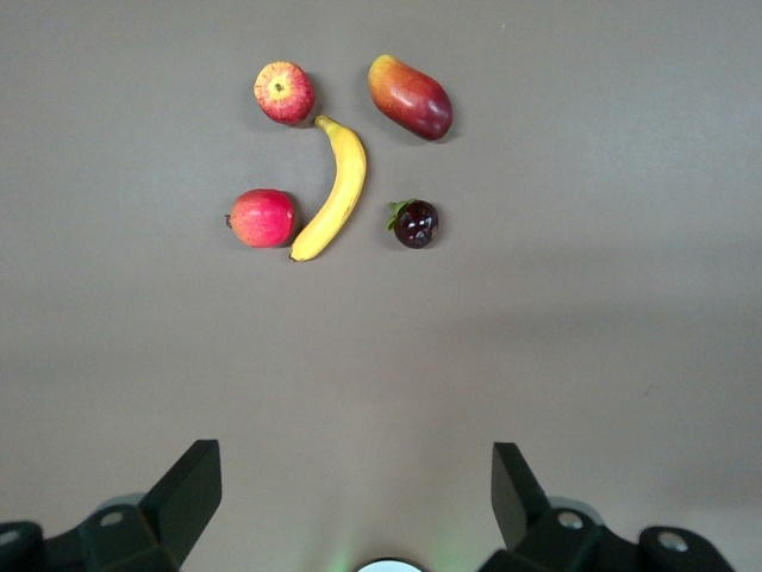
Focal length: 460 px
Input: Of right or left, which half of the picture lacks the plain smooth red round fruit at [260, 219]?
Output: Right
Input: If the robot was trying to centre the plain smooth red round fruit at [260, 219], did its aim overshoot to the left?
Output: No
